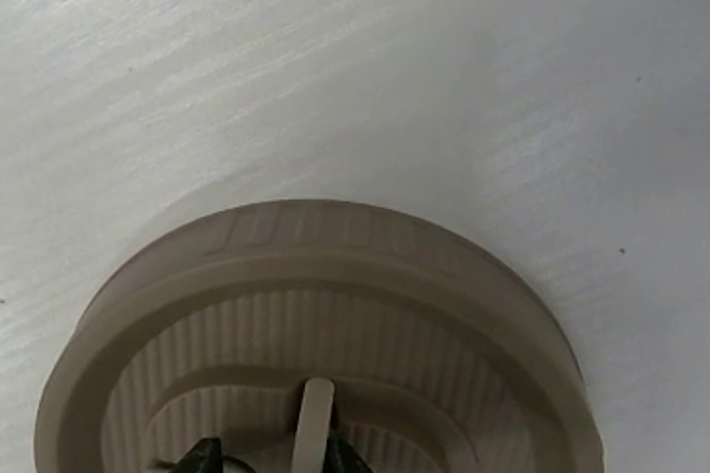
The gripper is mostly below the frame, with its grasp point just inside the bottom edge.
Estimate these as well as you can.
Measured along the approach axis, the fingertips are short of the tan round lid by 1.3 cm.
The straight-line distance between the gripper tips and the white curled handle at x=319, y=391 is 1.7 cm.
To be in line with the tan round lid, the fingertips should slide 0.2 cm left.
